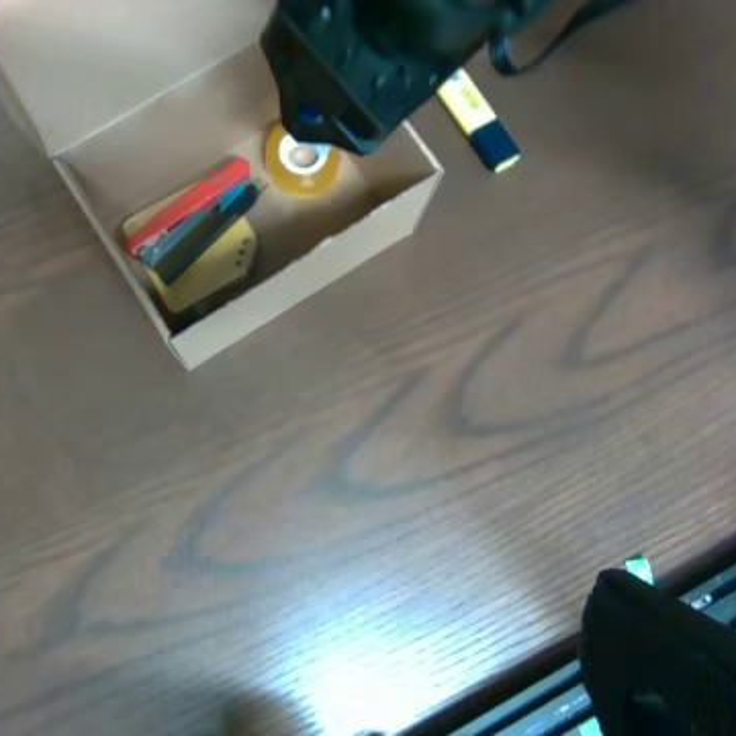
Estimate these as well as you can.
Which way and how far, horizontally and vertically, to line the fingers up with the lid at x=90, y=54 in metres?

I'd say 0.113 m to the left and 0.067 m up.

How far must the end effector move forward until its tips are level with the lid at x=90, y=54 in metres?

Looks like 0.386 m.

